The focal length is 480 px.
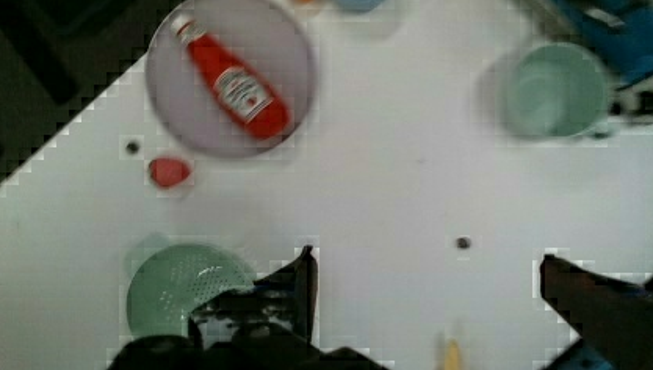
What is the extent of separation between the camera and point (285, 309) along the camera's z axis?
0.115 meters

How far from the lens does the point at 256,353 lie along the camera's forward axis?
9.4cm

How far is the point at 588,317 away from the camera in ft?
0.479

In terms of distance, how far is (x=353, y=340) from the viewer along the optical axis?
2.004 feet

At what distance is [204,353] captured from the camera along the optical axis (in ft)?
0.331

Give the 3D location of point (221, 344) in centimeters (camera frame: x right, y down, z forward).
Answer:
(-2.2, 3.4, 10.3)

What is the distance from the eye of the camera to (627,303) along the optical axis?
0.426 ft

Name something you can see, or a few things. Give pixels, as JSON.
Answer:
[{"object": "strainer", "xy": [180, 286]}]

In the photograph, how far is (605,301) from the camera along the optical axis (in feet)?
0.453

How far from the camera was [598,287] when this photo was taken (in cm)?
14.2

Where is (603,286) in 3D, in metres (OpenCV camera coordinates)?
(0.082, 0.030, 0.142)
